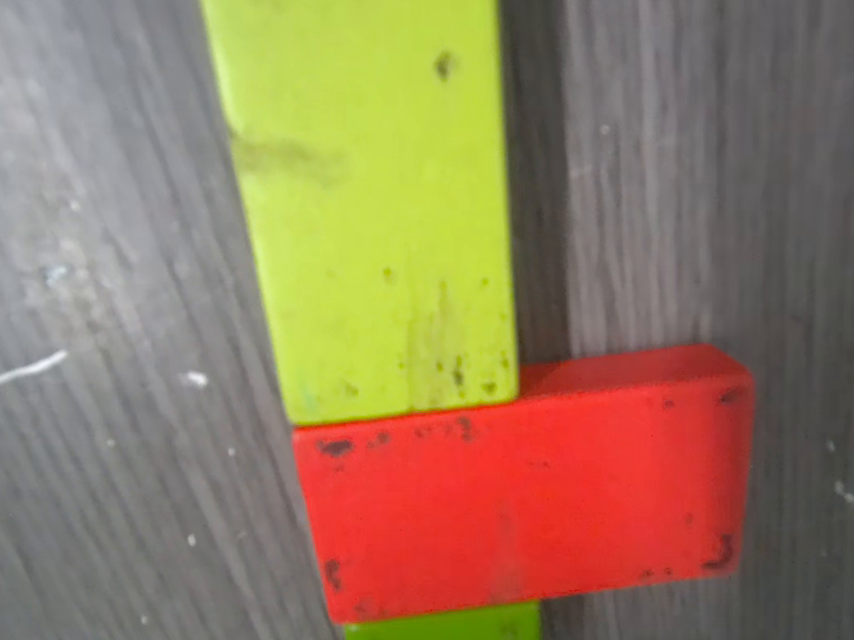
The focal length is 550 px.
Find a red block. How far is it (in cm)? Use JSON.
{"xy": [524, 491], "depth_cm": 7.6}
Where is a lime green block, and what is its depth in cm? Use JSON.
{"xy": [373, 151], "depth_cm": 6.2}
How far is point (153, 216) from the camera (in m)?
0.074
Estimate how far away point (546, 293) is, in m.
0.082
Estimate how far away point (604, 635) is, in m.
0.104
